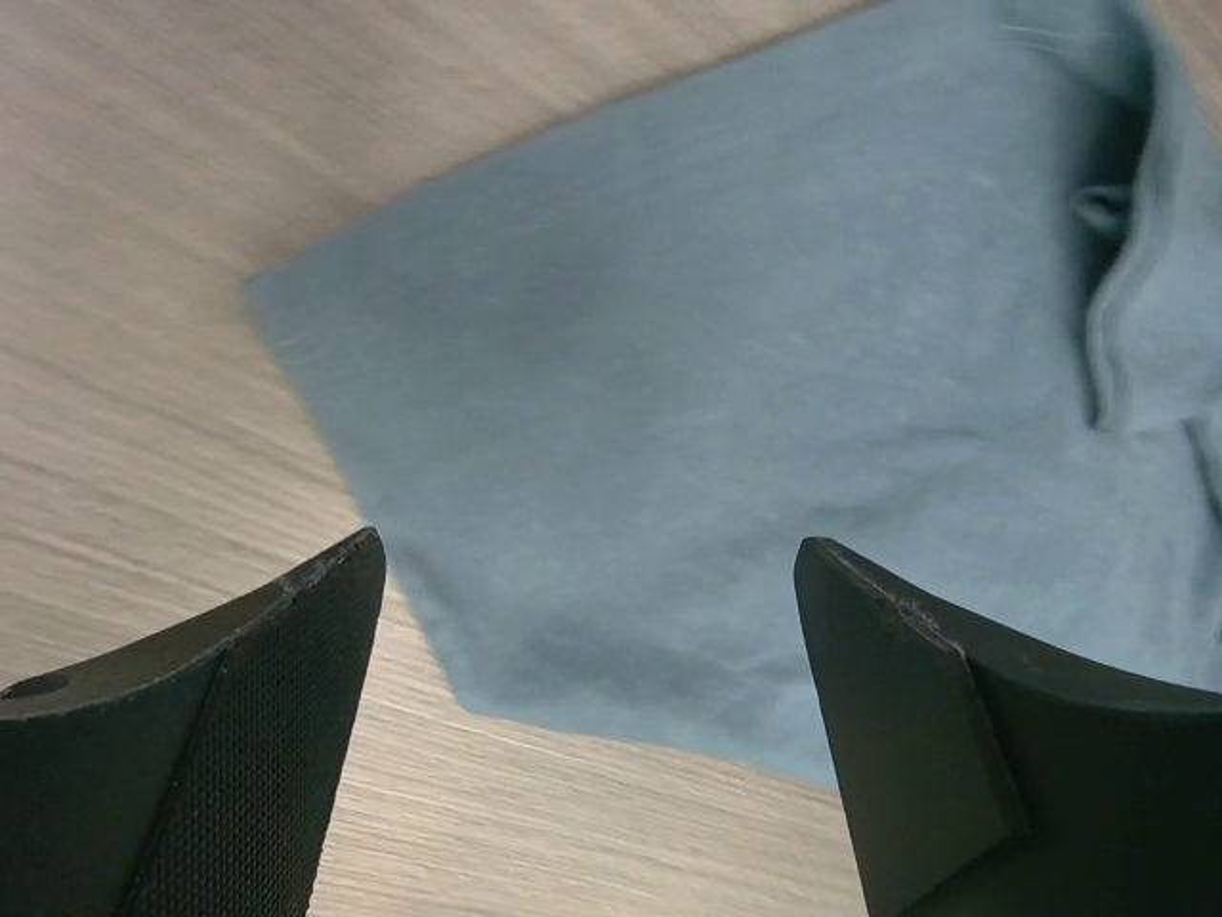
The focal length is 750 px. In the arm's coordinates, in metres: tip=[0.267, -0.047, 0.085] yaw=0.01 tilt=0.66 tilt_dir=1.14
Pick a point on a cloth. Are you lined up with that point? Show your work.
Cloth: pixel (837, 285)
Where the gripper would land if lowered vertically: (518, 455)
Offset right in the image ≈ 0.100 m
Offset up in the image ≈ 0.046 m
Image right, in the arm's axes = (cos(yaw), sin(yaw)) = (cos(0.01), sin(0.01)) = (1.000, 0.010)
Image up, in the arm's axes = (-sin(yaw), cos(yaw)) = (-0.010, 1.000)
Move = offset right × image right + offset up × image up = 0.100 × (1.000, 0.010) + 0.046 × (-0.010, 1.000) = (0.100, 0.047) m
Target = tip + move = (0.267, -0.047) + (0.100, 0.047) = (0.367, 0.000) m
Length of the move = √(0.100² + 0.047²) = 0.110 m
Lined up (within 0.02 m)? 0.110 ≥ 0.02, so no
